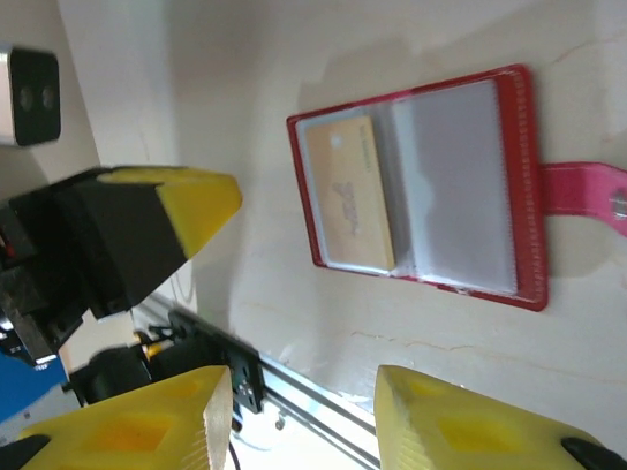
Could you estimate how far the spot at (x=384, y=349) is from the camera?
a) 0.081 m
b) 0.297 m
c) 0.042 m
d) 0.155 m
b) 0.297 m
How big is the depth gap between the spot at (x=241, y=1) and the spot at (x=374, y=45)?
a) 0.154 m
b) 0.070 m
b) 0.070 m
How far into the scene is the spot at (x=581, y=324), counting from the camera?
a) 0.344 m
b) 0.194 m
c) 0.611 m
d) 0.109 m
b) 0.194 m
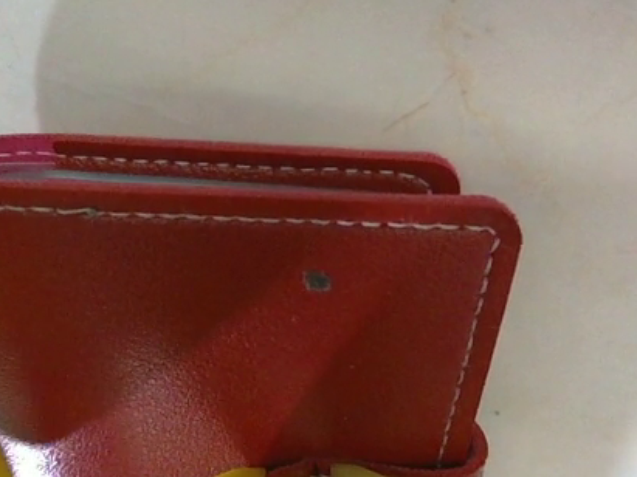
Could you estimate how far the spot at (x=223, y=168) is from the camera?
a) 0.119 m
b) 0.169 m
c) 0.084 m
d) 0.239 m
c) 0.084 m
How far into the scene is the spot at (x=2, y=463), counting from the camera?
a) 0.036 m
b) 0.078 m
b) 0.078 m
